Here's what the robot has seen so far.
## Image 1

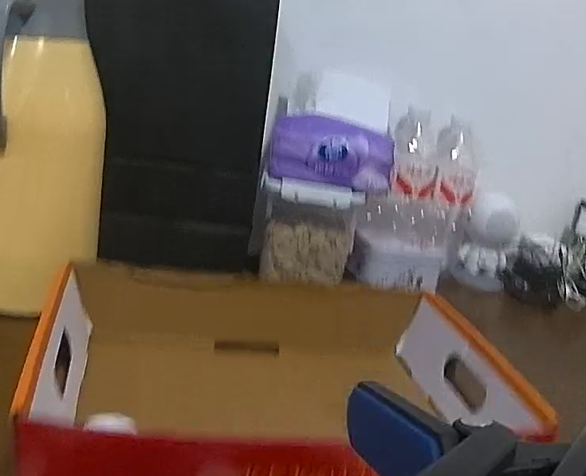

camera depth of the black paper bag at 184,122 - 24.9in.
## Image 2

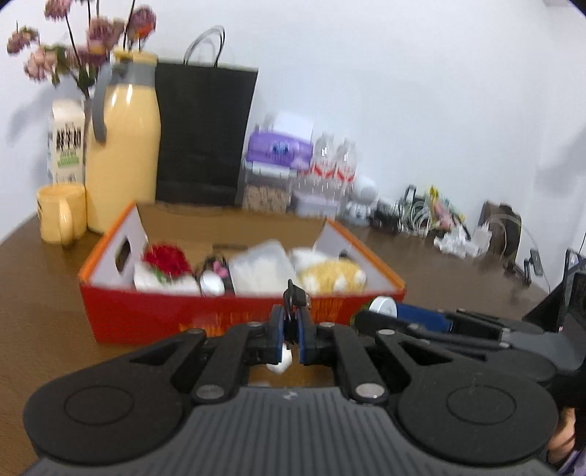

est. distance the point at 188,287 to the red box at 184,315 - 3.6in.
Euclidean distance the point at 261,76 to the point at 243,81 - 5.3in.
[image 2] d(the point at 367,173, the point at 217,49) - 21.6in.
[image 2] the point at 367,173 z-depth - 30.8in.
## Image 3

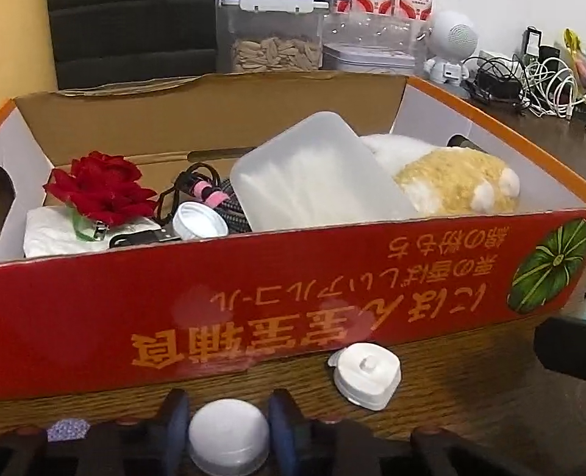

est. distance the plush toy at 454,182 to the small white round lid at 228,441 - 6.2in.
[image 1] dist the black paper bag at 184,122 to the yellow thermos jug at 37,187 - 8.0in.
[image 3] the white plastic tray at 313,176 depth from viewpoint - 7.9in.
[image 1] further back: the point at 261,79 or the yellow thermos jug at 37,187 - The point at 261,79.
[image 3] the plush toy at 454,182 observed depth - 8.3in.
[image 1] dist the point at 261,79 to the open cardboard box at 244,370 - 12.3in.
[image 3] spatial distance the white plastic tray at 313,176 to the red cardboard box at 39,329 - 5.1in.
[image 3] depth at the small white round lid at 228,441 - 5.2in.
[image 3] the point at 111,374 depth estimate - 6.2in.
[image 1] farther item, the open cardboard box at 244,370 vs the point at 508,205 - The point at 508,205.
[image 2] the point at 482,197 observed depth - 38.8in.
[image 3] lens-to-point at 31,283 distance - 4.9in.
